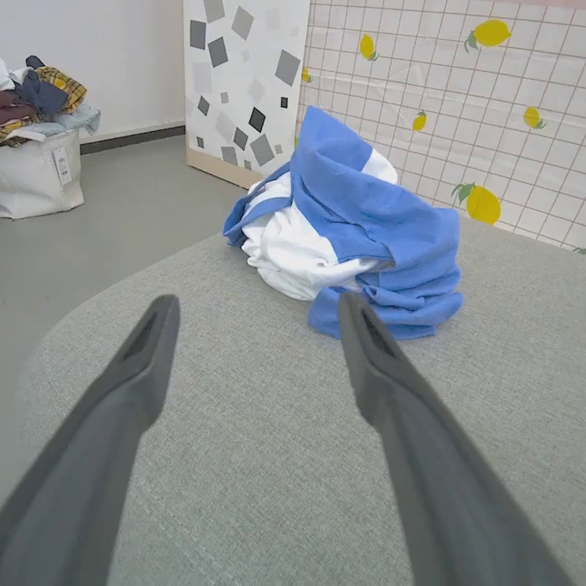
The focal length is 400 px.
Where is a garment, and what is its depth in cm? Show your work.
Position in the image: (344, 229)
Opposite edges: (266, 178), (447, 318)
Size in the image = sqrt((447 - 266)^2 + (318 - 178)^2) = 229 px
Real size: about 19.8 cm
Depth = focal length * real size / size in the image = 400 * 19.8 / 229 = 34.6 cm
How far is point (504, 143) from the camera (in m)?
0.880
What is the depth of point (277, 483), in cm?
21.6
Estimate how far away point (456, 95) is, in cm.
90.9
